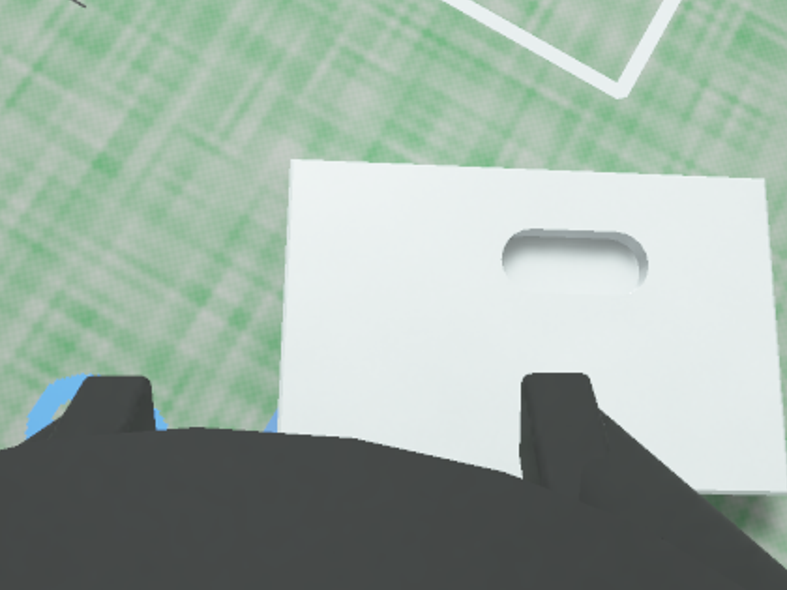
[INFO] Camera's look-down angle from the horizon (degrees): 79
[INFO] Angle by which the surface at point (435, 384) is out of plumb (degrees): 90
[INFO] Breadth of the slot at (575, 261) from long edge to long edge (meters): 0.01
